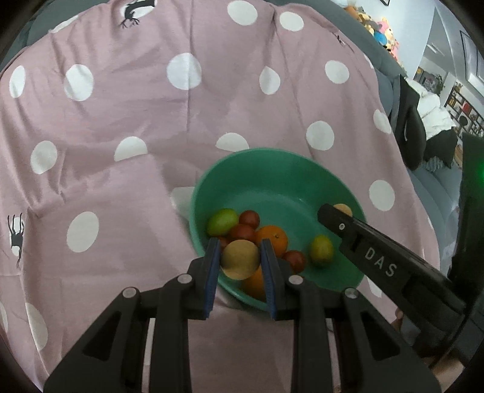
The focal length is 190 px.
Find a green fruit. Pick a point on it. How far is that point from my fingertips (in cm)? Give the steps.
Where the fingertips would meet: at (242, 246), depth ~ 13.1 cm
Green fruit: at (220, 223), depth ~ 21.7 cm
Forward = object depth - fingertip depth = 21.7 - 13.1 = 8.6 cm
Right of the fingertips ~ -2.5 cm
Down from the fingertips ~ -0.5 cm
Total distance = sqrt(forward**2 + right**2 + down**2) = sqrt(8.6**2 + (-2.5)**2 + (-0.5)**2) = 9.0 cm
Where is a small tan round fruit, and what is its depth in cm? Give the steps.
Pixel: (241, 259)
Edges: (240, 239), (240, 280)
Size in pixels = 280 - 239 = 41 px
Physical size ~ 2.7 cm
Depth = focal length * physical size / size in pixels = 190 * 2.7 / 41 = 12.5 cm
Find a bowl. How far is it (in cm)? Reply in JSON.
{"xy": [281, 184], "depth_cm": 27.7}
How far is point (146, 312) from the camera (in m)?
0.066
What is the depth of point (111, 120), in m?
0.252
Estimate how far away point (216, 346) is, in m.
0.126
